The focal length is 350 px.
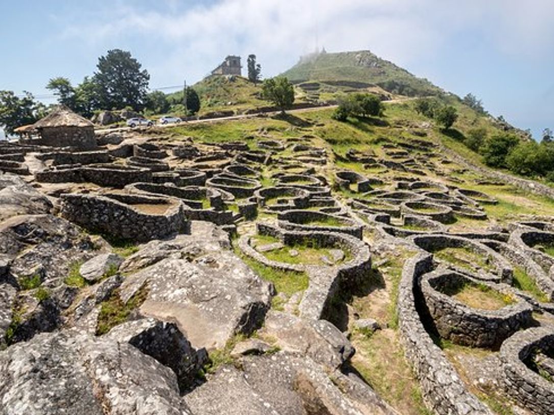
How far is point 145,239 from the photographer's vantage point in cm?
1490

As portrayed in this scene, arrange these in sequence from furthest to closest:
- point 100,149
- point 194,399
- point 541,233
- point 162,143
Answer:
point 162,143 → point 100,149 → point 541,233 → point 194,399

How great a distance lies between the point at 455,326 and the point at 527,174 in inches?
2791

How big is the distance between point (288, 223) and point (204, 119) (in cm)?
6080

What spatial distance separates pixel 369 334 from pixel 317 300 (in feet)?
8.20

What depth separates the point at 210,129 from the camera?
66.5m

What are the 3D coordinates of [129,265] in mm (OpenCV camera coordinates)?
(-4800, 1896, 11523)

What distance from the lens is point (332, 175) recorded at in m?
45.4

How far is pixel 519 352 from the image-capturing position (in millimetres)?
12175

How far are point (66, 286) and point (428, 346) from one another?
1116 centimetres

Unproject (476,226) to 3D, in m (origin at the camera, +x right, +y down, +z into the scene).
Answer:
(17.64, 1.71, 30.51)

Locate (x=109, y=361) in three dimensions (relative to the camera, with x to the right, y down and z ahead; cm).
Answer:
(-266, 244, 561)

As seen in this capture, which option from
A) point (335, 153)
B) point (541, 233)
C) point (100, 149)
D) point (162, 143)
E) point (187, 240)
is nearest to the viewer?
point (187, 240)

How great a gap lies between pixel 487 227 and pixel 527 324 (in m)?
17.8

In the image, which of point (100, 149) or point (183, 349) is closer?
point (183, 349)

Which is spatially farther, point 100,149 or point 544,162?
point 544,162

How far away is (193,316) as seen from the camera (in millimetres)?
9549

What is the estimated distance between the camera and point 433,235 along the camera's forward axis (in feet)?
76.9

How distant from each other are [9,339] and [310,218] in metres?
21.0

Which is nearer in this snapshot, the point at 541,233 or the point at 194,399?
the point at 194,399

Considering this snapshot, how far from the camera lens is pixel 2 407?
4572 millimetres

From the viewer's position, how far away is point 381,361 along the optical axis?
12.2 metres

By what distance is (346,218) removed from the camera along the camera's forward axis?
2570 centimetres
